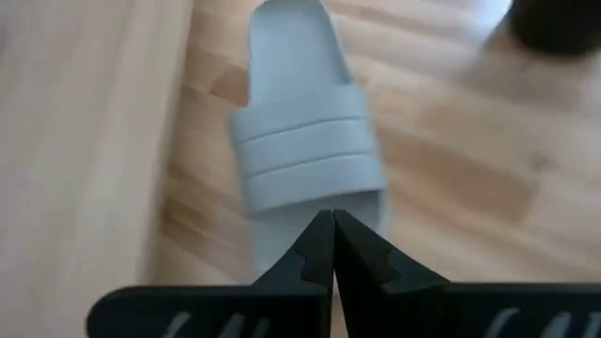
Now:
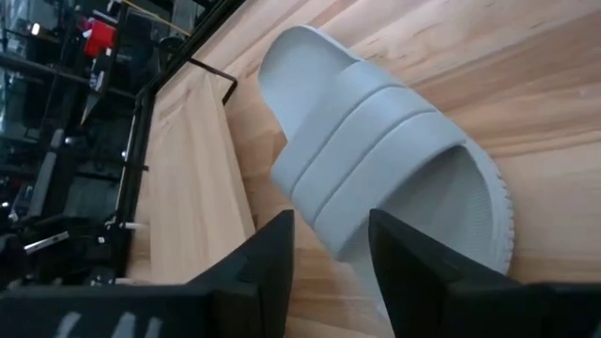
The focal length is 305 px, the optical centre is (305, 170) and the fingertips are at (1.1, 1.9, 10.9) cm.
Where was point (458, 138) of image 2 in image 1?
[383, 185]
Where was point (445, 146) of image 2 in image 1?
[375, 187]
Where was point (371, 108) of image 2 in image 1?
[346, 129]
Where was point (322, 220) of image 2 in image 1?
[259, 182]
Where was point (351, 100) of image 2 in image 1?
[334, 113]
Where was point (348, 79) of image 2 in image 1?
[341, 96]
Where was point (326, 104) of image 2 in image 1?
[312, 100]
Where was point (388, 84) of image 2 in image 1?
[368, 118]
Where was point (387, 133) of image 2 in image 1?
[344, 155]
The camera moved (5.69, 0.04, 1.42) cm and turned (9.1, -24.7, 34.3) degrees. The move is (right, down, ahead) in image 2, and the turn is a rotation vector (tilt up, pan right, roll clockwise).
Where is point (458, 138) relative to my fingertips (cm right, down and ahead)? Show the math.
Same point in image 1: (383, 185)
Lens distortion: small
With the camera's turn undone = (383, 185) rotated by (-9.1, 24.7, -34.3) degrees = (554, 137)
Disparity in x = 554 - 458 = 96 px
Pixels from centre = 554 - 305 = 249 px
Depth = (focal length * move right - pixels from centre * move ahead) / disparity = (305 * 5.69 - 249 * 1.42) / 96 = (1735.45 - 353.58) / 96 = 1381.87 / 96 = 14.4 cm
Right of the camera = (x - centre x) * depth / focal length = (458 - 305) * 14.4 / 305 = 7.2 cm
Down from the camera = (y - centre y) * depth / focal length = (138 - 170) * 14.4 / 305 = -1.5 cm
From the fingertips = (right, down, depth) - fingertips = (7.2, -1.5, 14.4) - (1.1, 1.9, 10.9) = (6.1, -3.4, 3.5) cm
Between the fingers? no
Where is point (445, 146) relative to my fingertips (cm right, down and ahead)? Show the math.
Same point in image 1: (375, 187)
Lens distortion: small
With the camera's turn undone = (375, 187) rotated by (-9.1, 24.7, -34.3) degrees = (546, 145)
Disparity in x = 546 - 445 = 101 px
Pixels from centre = 546 - 305 = 241 px
Depth = (focal length * move right - pixels from centre * move ahead) / disparity = (305 * 5.69 - 241 * 1.42) / 101 = (1735.45 - 342.22) / 101 = 1393.23 / 101 = 13.8 cm
Right of the camera = (x - centre x) * depth / focal length = (445 - 305) * 13.8 / 305 = 6.3 cm
Down from the camera = (y - centre y) * depth / focal length = (146 - 170) * 13.8 / 305 = -1.1 cm
From the fingertips = (right, down, depth) - fingertips = (6.3, -1.1, 13.8) - (1.1, 1.9, 10.9) = (5.2, -3.0, 2.9) cm
Between the fingers? no
